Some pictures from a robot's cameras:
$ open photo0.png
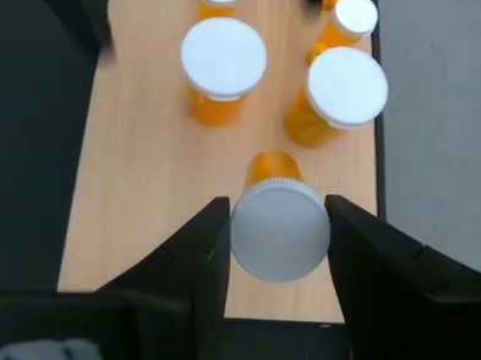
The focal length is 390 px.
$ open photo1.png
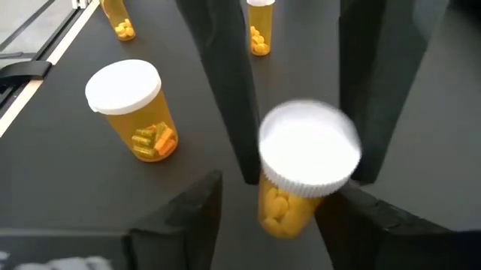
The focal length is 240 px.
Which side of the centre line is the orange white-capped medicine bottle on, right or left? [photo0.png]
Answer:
right
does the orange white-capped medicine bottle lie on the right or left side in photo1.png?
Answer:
left
